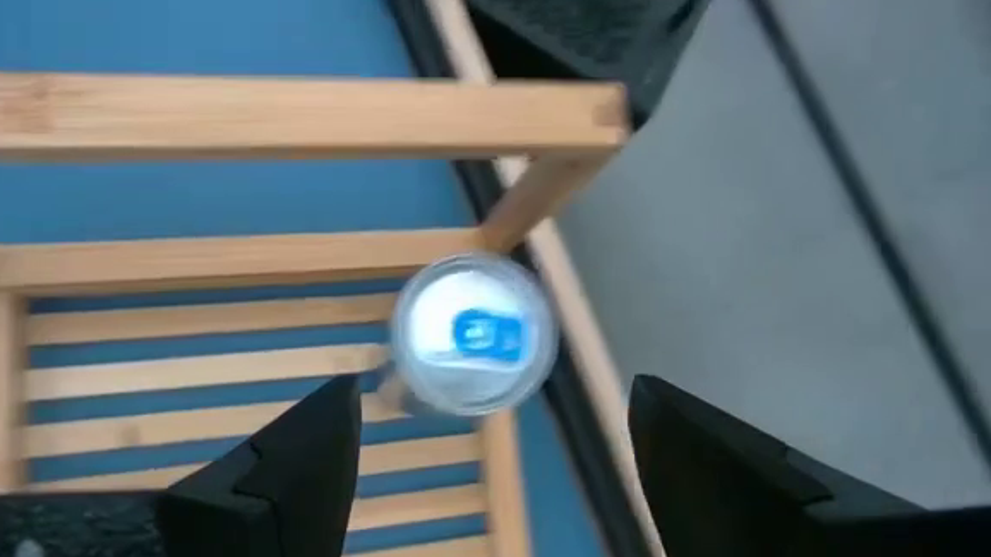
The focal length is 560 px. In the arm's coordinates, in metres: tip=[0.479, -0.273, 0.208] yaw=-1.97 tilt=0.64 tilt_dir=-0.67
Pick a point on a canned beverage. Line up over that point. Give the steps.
Canned beverage: at (474, 323)
Spot straight below the gripper: (399, 433)
Offset right in the picture ≈ 0.007 m
Offset up in the picture ≈ 0.028 m
Picture right, in the arm's axes = (cos(yaw), sin(yaw)) = (cos(-1.97), sin(-1.97)) = (-0.389, -0.921)
Picture up, in the arm's axes = (-sin(yaw), cos(yaw)) = (0.921, -0.389)
Move = offset right × picture right + offset up × picture up = 0.007 × (-0.389, -0.921) + 0.028 × (0.921, -0.389) = (0.023, -0.017) m
New position = tip + move = (0.479, -0.273) + (0.023, -0.017) = (0.502, -0.290) m
Length of the move = √(0.023² + (-0.017)²) = 0.029 m
Lined up already (within 0.02 m)? 0.029 ≥ 0.02, so no
